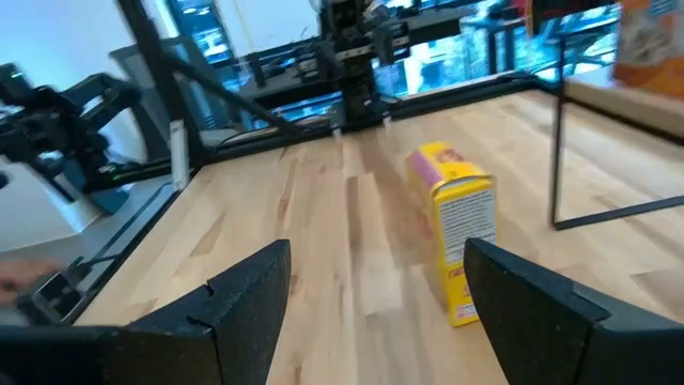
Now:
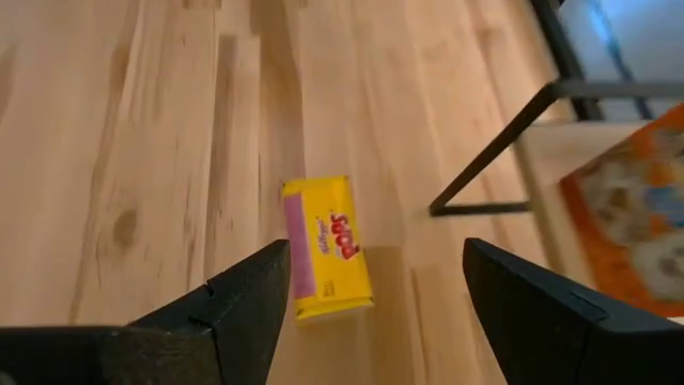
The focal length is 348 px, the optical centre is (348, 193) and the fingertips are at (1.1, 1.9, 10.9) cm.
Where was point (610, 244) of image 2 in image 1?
[664, 63]
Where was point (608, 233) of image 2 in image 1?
[656, 60]
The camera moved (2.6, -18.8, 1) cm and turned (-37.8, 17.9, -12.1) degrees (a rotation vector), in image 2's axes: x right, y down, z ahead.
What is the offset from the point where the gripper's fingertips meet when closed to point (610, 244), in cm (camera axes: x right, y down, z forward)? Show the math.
Same point in image 1: (664, 63)
Lens distortion: small
Corrected for the turn = (664, 63) rotated by (37.8, -17.9, 12.1) degrees = (649, -147)
Parallax in y = -147 − 244 = -391 px
Pixels from centre = -147 − 193 = -340 px
Depth = (focal length × move down − pixels from centre × move ahead) / parallax = (348 × (-18.8) − (-340) × 1) / (-391) = (-6542.4 − (-340)) / (-391) = -6202.4 / (-391) = 15.9 cm
Right of the camera = (x − centre x) × depth / focal length = (610 − 348) × 15.9 / 348 = 12.0 cm
Down from the camera = (y − centre y) × depth / focal length = (244 − 193) × 15.9 / 348 = 2.3 cm
From the fingertips = (right, down, depth) − fingertips = (12.0, 2.3, 15.9) − (1.1, 1.9, 10.9) = (10.9, 0.4, 5.0) cm
Would the fingertips close on that exact spot? no
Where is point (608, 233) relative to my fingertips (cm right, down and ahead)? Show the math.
Same point in image 1: (656, 60)
Lens distortion: small
Corrected for the turn = (656, 60) rotated by (37.8, -17.9, 12.1) degrees = (646, -156)
Parallax in y = -156 − 233 = -389 px
Pixels from centre = -156 − 193 = -349 px
Depth = (focal length × move down − pixels from centre × move ahead) / parallax = (348 × (-18.8) − (-349) × 1) / (-389) = (-6542.4 − (-349)) / (-389) = -6193.4 / (-389) = 15.9 cm
Right of the camera = (x − centre x) × depth / focal length = (608 − 348) × 15.9 / 348 = 11.9 cm
Down from the camera = (y − centre y) × depth / focal length = (233 − 193) × 15.9 / 348 = 1.8 cm
From the fingertips = (right, down, depth) − fingertips = (11.9, 1.8, 15.9) − (1.1, 1.9, 10.9) = (10.8, -0.1, 5.0) cm
Would the fingertips close on that exact spot? no
